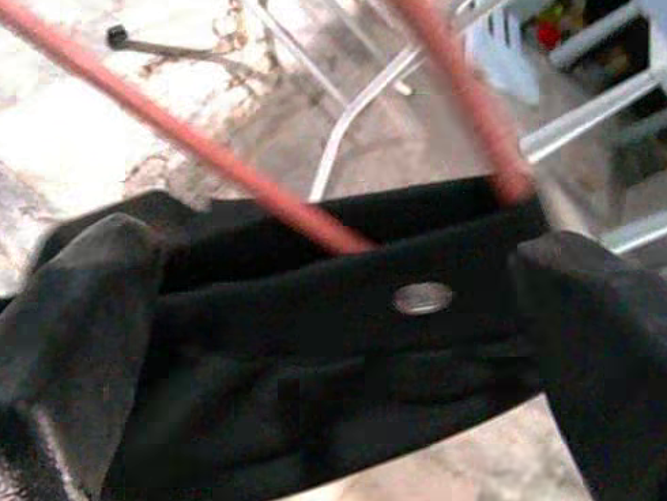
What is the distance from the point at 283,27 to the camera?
4.088ft

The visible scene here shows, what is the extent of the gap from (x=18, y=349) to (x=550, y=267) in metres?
0.074

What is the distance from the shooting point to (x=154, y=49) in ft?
3.315

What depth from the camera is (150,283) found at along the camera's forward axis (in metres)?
0.086

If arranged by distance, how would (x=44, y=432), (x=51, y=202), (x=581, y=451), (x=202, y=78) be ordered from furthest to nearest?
(x=202, y=78) → (x=51, y=202) → (x=581, y=451) → (x=44, y=432)

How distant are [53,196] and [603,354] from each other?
879mm

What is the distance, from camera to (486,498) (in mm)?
1111

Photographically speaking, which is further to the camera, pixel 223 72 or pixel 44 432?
pixel 223 72

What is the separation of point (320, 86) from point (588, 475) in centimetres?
123.8

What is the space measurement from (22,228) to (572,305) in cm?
85.2

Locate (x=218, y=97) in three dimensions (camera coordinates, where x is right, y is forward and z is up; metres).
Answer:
(-0.225, 1.063, 0.299)

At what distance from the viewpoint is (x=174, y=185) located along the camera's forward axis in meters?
0.938

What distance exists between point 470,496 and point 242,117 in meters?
0.857

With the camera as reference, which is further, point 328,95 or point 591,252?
point 328,95

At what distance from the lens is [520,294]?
0.316ft

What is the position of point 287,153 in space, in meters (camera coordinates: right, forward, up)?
(-0.093, 1.118, 0.198)

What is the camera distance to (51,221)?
31.63 inches

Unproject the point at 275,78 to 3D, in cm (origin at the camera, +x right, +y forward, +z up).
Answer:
(-12.5, 117.4, 37.0)

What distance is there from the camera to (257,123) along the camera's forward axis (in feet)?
3.610

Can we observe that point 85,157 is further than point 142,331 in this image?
Yes

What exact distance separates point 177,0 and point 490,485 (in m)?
1.158

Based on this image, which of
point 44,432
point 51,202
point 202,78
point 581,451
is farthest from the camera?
point 202,78

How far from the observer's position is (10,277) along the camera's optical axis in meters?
0.748
